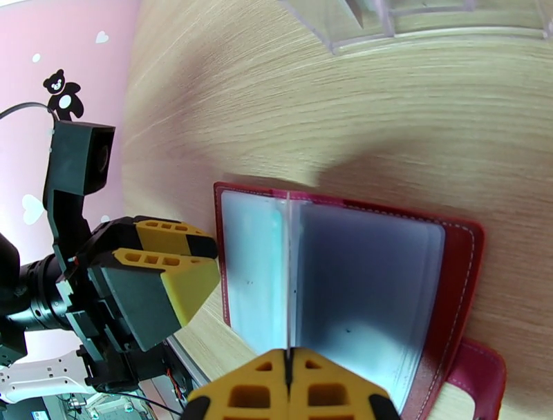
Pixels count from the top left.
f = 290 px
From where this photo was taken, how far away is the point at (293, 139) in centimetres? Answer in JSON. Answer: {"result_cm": 13.7}
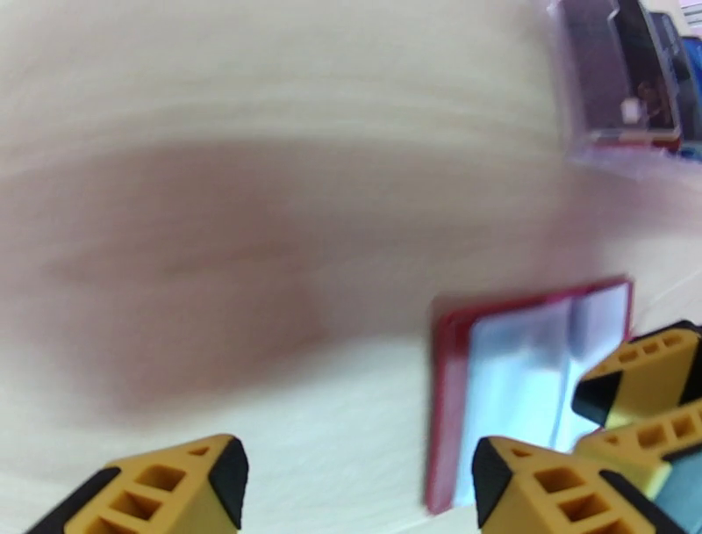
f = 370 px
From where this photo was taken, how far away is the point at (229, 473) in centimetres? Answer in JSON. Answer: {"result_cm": 8.2}
